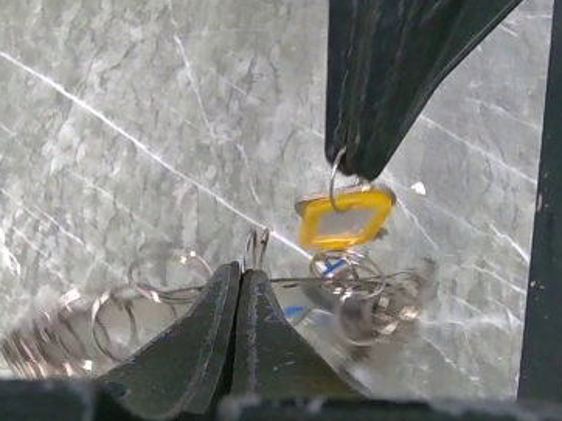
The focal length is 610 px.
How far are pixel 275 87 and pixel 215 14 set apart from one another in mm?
81

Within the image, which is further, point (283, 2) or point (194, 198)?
point (283, 2)

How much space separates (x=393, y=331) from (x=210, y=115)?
0.612ft

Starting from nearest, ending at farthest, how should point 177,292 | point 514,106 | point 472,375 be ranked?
point 472,375 < point 177,292 < point 514,106

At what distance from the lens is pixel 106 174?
1.304 feet

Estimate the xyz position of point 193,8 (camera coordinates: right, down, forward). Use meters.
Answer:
(-0.066, -0.152, 0.455)

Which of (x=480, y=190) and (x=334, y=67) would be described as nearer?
(x=334, y=67)

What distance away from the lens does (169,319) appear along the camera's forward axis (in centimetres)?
35.7

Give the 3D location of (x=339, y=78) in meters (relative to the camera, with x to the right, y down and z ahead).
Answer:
(0.012, -0.028, 0.129)

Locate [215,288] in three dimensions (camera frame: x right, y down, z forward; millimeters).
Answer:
(-14, 16, 127)

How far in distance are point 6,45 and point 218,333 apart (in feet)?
1.374

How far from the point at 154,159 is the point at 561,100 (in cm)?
27.9

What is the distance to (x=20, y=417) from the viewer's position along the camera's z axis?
0.032 m

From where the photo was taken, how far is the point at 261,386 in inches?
3.09

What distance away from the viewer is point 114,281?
0.367 metres

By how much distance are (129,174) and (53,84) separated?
0.097 m

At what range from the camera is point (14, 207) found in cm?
38.9

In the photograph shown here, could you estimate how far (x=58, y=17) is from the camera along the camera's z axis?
454 millimetres

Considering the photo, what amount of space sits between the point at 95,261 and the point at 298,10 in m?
0.235

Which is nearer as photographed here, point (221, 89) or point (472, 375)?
point (472, 375)

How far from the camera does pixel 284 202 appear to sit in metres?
0.386

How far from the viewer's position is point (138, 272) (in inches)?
14.53

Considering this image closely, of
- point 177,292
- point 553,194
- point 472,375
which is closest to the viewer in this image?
point 472,375
